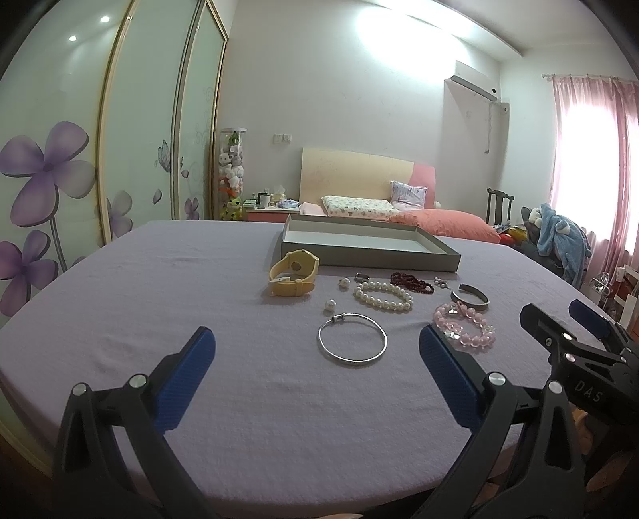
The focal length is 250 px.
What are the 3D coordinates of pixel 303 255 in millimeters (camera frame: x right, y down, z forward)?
(-20, -7, 339)

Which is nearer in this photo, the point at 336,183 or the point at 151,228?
the point at 151,228

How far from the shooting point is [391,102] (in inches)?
83.21

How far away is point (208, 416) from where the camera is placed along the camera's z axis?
0.440 feet

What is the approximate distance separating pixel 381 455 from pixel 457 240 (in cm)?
67.4

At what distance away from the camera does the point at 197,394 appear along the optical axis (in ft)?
0.492

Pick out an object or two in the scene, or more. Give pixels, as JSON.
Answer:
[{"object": "thin silver bangle", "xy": [352, 339]}, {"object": "yellow watch", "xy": [294, 274]}]

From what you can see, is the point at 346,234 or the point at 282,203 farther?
the point at 282,203

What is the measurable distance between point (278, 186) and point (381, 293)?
2155 millimetres

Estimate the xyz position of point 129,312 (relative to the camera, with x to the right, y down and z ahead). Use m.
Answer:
(-0.221, 0.062, 0.220)

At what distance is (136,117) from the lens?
801mm

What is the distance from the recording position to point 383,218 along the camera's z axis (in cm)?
206.3

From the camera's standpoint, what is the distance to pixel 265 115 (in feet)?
6.706

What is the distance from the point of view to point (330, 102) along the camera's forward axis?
2.066 m

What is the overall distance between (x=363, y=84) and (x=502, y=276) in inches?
95.79

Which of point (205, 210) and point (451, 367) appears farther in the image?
point (205, 210)

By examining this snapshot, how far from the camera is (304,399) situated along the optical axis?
163 mm

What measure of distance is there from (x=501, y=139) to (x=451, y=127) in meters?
0.925
